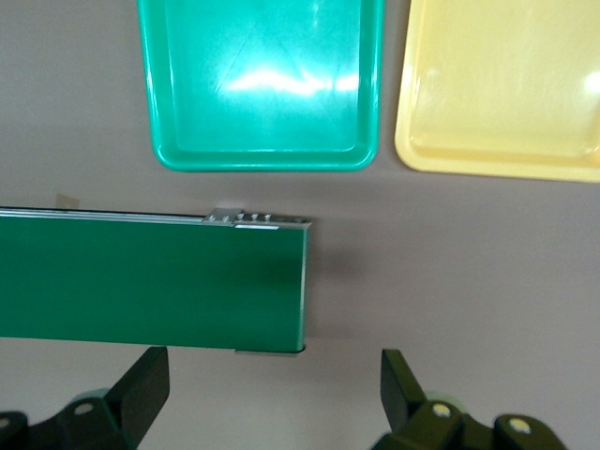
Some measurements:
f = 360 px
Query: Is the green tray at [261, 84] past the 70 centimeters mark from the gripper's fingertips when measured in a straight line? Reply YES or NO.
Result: NO
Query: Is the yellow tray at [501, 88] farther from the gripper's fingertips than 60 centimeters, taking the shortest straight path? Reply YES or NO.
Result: NO
